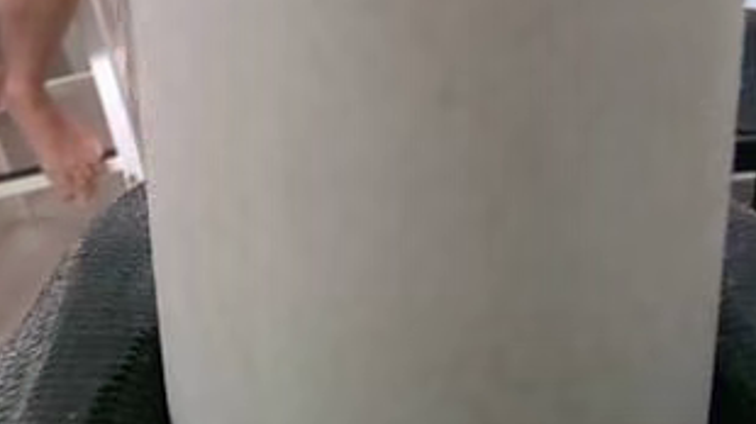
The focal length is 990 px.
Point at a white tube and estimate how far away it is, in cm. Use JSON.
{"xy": [537, 8], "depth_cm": 5.2}
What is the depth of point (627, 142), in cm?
5.4
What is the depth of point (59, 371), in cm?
6.1
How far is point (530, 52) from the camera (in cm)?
5.2
